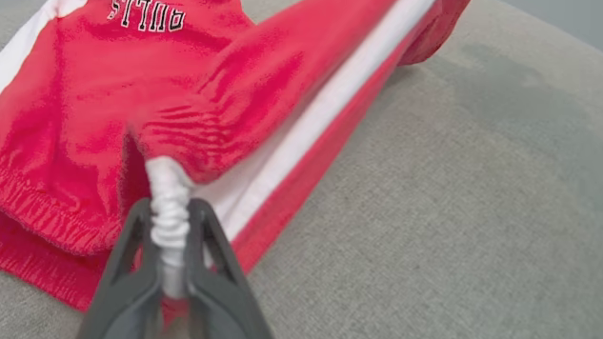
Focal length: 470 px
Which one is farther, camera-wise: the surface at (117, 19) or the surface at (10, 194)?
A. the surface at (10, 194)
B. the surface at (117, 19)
B
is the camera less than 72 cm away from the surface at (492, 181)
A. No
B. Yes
B
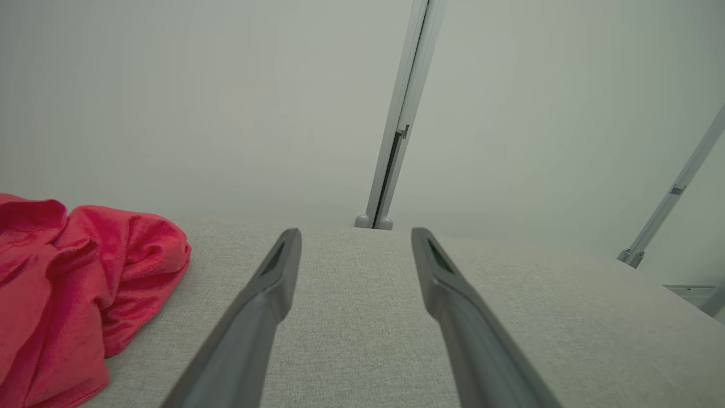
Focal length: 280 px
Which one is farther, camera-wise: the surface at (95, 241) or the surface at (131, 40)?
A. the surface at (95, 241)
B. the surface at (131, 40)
B
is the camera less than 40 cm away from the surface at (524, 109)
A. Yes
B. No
B
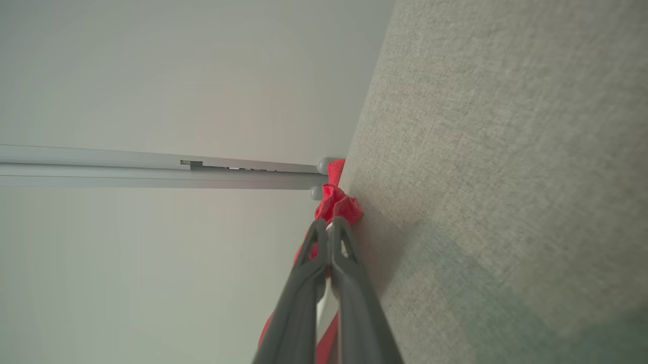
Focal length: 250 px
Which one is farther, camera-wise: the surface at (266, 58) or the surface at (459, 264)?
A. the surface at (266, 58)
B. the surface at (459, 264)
A
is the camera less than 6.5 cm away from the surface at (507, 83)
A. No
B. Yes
A
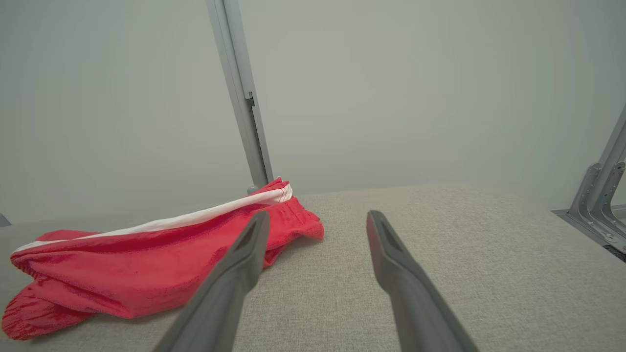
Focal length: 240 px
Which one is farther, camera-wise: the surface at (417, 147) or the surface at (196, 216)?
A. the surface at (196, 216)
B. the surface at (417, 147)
B
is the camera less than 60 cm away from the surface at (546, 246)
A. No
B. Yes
B
